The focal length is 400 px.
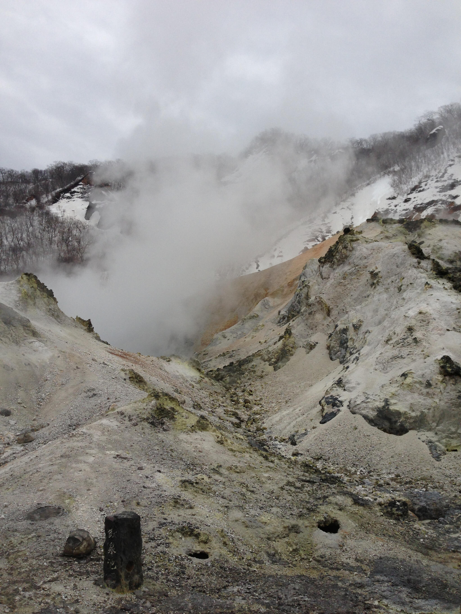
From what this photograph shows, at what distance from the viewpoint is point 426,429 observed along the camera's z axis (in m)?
15.1

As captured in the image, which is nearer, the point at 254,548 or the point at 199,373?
the point at 254,548

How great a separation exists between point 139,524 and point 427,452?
11559mm

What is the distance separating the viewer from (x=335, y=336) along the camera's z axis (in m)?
27.6

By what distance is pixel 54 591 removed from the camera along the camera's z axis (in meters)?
5.82

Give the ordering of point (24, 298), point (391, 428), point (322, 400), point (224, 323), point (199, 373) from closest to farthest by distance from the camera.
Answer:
1. point (391, 428)
2. point (322, 400)
3. point (24, 298)
4. point (199, 373)
5. point (224, 323)

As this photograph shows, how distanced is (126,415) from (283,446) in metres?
7.32

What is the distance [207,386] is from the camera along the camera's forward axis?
2997 cm

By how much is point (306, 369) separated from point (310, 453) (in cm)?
1206

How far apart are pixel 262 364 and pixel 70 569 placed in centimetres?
2657

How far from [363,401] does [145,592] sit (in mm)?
13149

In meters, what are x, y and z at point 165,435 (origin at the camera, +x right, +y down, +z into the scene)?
(-2.32, 4.60, 14.15)

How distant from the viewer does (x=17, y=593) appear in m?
5.68

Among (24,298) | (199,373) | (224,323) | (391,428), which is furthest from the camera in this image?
(224,323)

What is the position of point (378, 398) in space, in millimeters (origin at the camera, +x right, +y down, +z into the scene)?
(6324, 3905, 16891)

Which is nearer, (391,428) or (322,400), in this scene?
(391,428)

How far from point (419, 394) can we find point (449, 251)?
1566 centimetres

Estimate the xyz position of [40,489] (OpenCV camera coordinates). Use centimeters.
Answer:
(-454, 437, 944)

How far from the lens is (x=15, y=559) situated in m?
6.73

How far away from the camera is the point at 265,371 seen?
31.5 meters

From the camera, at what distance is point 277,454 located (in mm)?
16656

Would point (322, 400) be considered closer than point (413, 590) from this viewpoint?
No

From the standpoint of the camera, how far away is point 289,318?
4028 centimetres
